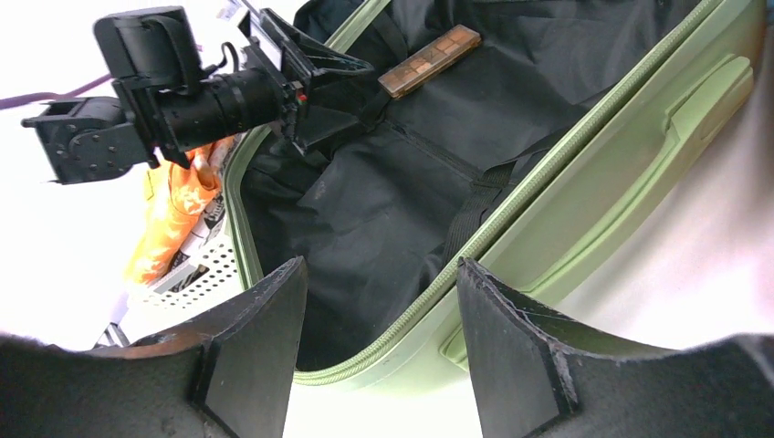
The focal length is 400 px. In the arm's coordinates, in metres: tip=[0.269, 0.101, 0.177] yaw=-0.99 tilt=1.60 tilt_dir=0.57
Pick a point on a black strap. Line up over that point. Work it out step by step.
Black strap: at (487, 186)
Spot straight below the gripper: (532, 385)
Offset right in the picture ~ 0.008 m (measured in the arm's xy plane; from this camera angle, the point appears left of the landing spot)
Offset up in the picture ~ 0.154 m
Picture right, in the arm's axes = (cos(yaw), sin(yaw)) = (cos(-0.99), sin(-0.99)) = (0.549, -0.836)
Picture up, in the arm's axes = (-sin(yaw), cos(yaw)) = (0.836, 0.549)
Move = offset right * picture right + offset up * picture up = 0.008 * (0.549, -0.836) + 0.154 * (0.836, 0.549) = (0.133, 0.078) m
New position = tip + move = (0.269, 0.101) + (0.133, 0.078) = (0.402, 0.179) m
Distance to move = sqrt(0.133**2 + 0.078**2) = 0.154 m
Lined up to begin with (within 0.02 m)? 0.154 >= 0.02, so no
